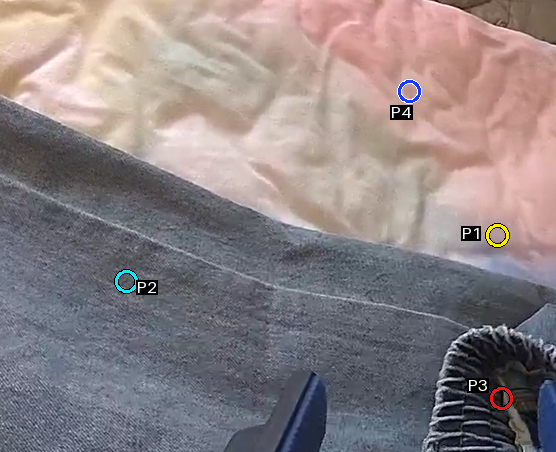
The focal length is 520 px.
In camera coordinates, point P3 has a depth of 179 millimeters.
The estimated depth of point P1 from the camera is 315 millimeters.
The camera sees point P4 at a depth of 363 millimeters.
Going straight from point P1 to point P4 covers 125 millimeters.
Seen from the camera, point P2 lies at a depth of 205 millimeters.
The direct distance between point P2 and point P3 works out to 155 millimeters.
